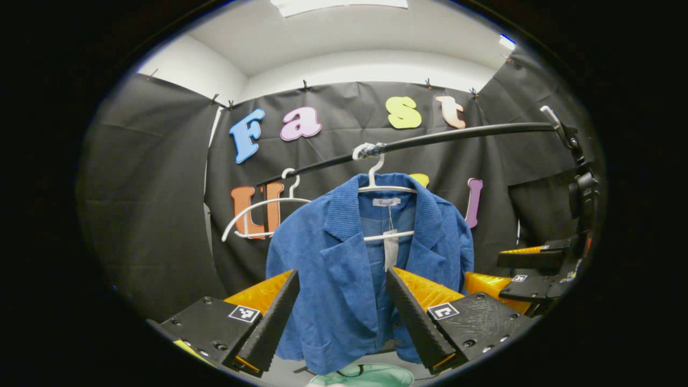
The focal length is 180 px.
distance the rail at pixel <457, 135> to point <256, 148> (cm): 83.0
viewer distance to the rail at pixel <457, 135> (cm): 19.7
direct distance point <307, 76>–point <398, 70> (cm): 90.0
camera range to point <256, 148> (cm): 74.6
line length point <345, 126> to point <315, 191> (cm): 37.7
